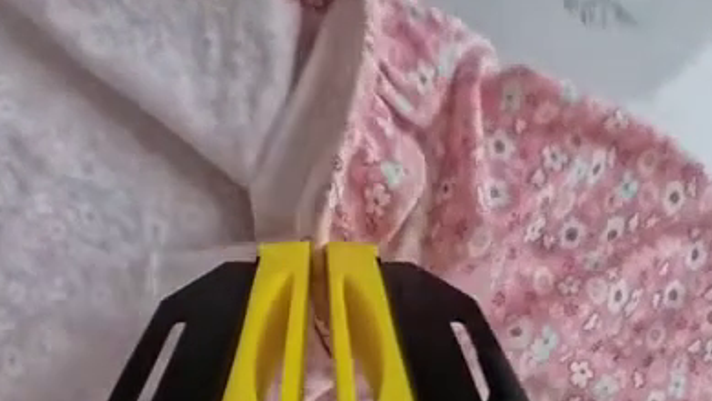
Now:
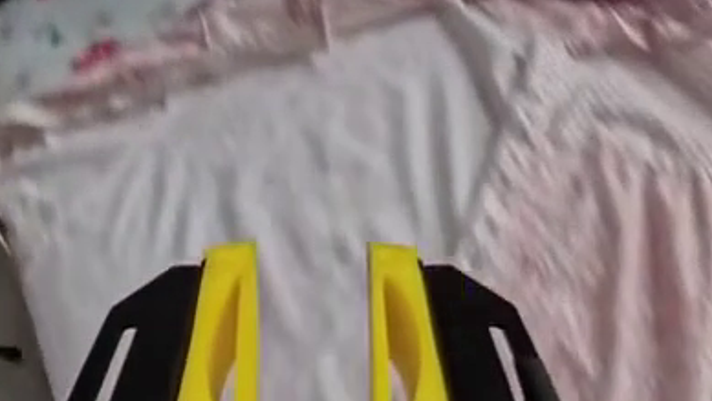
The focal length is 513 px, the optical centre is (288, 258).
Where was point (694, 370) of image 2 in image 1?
out of view
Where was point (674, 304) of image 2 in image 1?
out of view
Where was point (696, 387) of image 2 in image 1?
out of view
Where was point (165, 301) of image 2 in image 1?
on the gripper
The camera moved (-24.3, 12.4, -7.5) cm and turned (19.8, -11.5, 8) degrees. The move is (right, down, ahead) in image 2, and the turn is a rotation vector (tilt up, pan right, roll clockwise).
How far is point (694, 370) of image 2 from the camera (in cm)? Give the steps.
In image 1: out of view, so can't triangulate
Estimated depth ≈ 23.6 cm
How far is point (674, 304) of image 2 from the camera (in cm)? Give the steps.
In image 1: out of view, so can't triangulate
Estimated depth ≈ 25.4 cm
